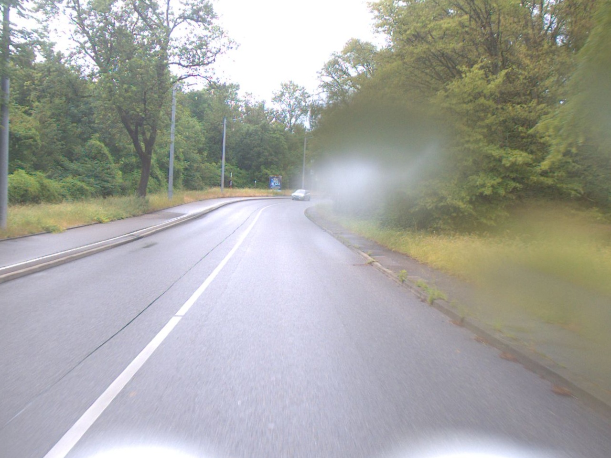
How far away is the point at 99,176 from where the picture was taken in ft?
190

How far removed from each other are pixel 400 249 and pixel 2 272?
543 inches

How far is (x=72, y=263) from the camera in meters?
18.0

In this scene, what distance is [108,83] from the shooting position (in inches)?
1648

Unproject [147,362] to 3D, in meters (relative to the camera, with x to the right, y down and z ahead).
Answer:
(-1.55, 1.26, 7.63)

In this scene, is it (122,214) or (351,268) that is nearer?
(351,268)

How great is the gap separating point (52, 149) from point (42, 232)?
1252 inches

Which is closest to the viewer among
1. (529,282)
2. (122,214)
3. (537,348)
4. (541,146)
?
(537,348)

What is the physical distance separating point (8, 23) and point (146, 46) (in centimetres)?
2706

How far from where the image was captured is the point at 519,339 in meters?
8.86

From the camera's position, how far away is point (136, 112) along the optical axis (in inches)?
1677

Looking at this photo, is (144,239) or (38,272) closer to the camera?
(38,272)

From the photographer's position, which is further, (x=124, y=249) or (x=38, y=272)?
(x=124, y=249)

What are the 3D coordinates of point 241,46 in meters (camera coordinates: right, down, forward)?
(-3.96, -10.79, 47.48)

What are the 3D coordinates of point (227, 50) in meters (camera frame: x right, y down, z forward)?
(-4.56, -9.93, 44.81)

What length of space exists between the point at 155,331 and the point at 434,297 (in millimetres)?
5250

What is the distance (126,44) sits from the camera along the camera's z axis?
144 ft

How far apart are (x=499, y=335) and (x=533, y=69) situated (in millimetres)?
17601

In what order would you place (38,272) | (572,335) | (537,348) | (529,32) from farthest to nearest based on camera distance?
1. (529,32)
2. (38,272)
3. (572,335)
4. (537,348)

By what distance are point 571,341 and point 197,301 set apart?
5790 mm

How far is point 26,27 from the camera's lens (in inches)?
807

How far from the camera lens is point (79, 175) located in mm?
56852

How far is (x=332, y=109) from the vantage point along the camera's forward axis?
61.9 meters
